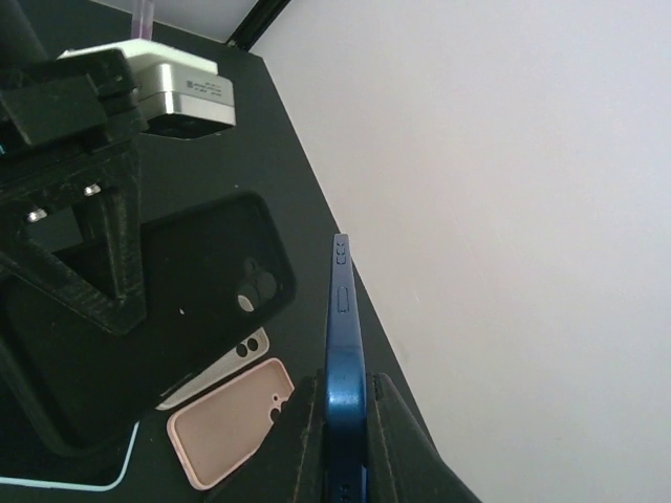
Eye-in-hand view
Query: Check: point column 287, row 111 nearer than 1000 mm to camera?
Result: Yes
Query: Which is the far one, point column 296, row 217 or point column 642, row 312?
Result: I think point column 296, row 217.
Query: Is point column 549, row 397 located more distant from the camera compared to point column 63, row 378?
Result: Yes
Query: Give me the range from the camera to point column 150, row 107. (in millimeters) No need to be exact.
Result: Somewhere near 182 mm.
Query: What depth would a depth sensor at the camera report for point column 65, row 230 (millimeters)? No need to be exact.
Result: Roughly 384 mm.
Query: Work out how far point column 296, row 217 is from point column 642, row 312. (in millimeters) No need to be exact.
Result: The distance is about 460 mm.
